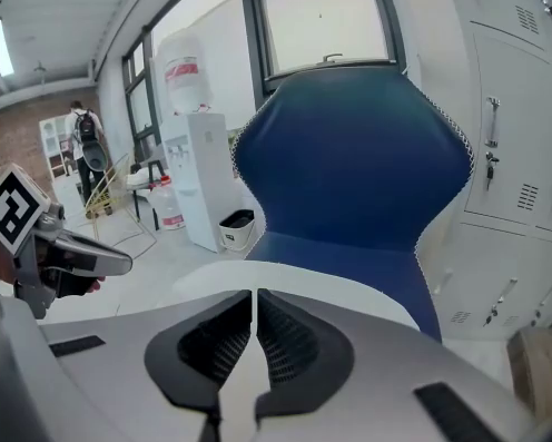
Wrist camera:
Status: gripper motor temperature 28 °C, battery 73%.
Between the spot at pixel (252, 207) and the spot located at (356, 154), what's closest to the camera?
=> spot located at (356, 154)
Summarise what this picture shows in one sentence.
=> A wide-angle view past a gripper's dark fingertips shows a blue seat with stitched edges in a room with a water dispenser, pale lockers, windows and a person with a backpack in the background.
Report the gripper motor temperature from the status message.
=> The gripper motor temperature is 28 °C.
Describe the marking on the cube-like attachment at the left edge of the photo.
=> Black-and-white square fiducial pattern
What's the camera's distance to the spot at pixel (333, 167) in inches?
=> 12.6
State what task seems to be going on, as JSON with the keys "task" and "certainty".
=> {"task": "unclear; a hand-held gripper is pointed towards a chair cover or seat", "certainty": "low"}
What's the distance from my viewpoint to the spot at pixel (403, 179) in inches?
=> 10.8
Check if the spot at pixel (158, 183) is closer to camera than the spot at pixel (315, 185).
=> Nope
